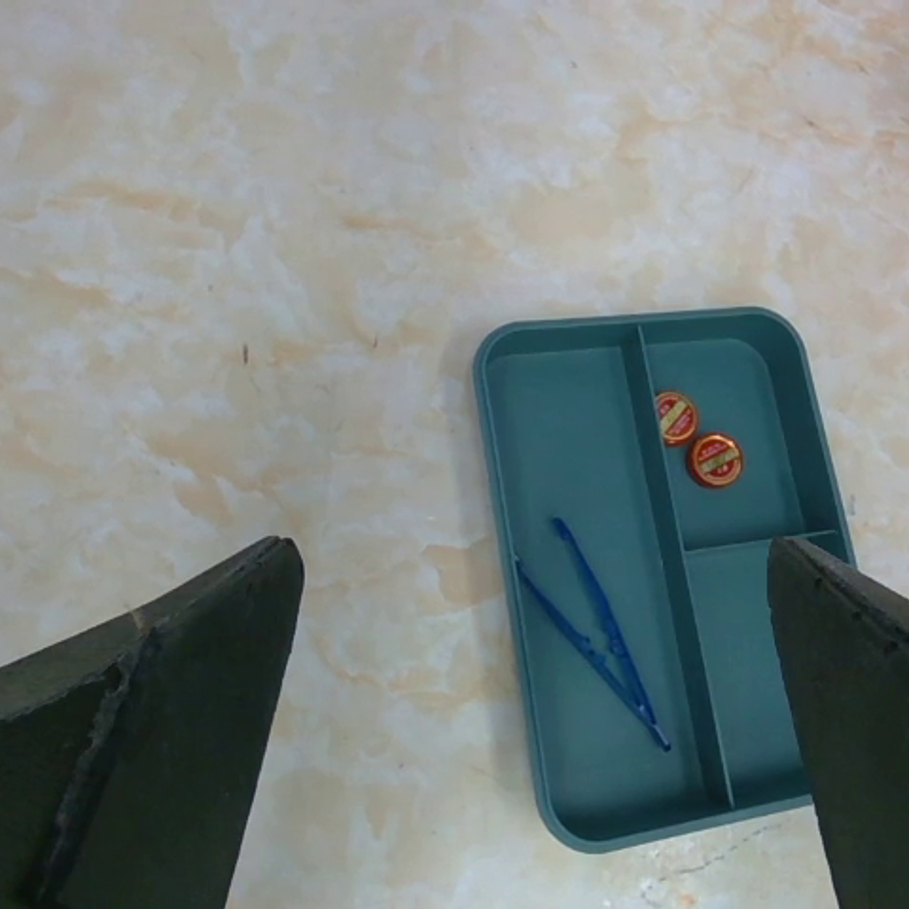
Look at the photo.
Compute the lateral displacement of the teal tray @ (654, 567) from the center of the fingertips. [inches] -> Right 2.2 in
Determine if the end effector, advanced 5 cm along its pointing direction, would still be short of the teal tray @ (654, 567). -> Yes
